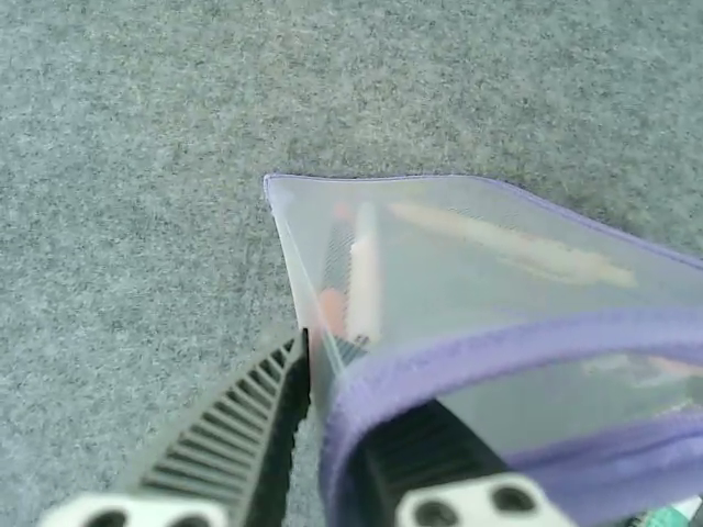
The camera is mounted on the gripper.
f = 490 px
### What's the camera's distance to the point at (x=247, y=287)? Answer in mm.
approximately 282 millimetres

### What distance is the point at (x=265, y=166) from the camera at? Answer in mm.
approximately 296 millimetres

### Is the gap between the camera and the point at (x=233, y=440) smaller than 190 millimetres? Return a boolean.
true

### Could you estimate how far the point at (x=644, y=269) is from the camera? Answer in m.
approximately 0.264 metres

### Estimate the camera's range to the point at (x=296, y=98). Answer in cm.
approximately 30.5 centimetres

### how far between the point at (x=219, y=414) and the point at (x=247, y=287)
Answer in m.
approximately 0.186 metres

